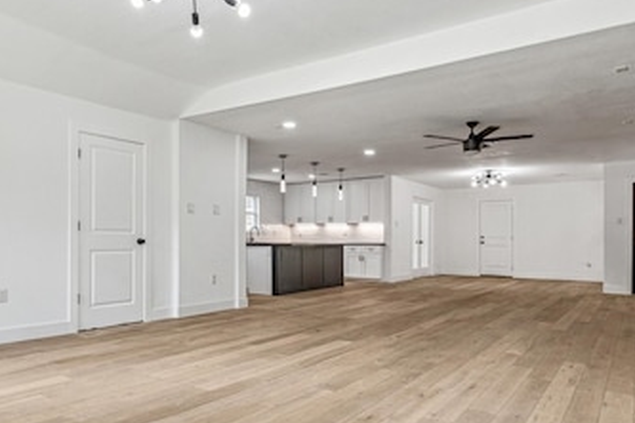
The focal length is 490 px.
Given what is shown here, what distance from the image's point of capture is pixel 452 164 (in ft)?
32.5

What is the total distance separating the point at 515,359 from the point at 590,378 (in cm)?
58

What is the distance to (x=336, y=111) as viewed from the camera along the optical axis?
5.80 m

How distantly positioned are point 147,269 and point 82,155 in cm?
152

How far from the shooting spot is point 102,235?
5.20 metres

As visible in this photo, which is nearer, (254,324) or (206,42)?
(206,42)

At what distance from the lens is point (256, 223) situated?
12182 mm

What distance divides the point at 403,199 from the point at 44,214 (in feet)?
27.9

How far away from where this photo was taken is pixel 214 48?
444 cm

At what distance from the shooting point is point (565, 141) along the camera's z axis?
782cm

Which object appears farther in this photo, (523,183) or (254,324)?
(523,183)

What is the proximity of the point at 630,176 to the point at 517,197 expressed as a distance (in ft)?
10.7

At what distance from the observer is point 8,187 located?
171 inches

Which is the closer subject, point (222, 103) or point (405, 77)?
point (405, 77)

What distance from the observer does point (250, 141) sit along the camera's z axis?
300 inches

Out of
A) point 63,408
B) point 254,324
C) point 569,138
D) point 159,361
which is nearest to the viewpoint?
point 63,408

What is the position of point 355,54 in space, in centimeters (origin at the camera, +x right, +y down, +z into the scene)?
(31, -143, 464)

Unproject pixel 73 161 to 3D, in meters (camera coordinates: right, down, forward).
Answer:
(-2.60, -0.52, 4.93)

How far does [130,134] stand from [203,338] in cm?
257

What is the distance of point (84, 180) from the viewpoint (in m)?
5.05

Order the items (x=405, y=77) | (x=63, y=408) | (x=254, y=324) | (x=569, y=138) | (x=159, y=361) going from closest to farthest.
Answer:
(x=63, y=408)
(x=159, y=361)
(x=405, y=77)
(x=254, y=324)
(x=569, y=138)

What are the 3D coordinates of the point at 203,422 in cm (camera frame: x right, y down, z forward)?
(-62, 112, 246)

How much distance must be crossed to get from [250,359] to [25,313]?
2389 mm
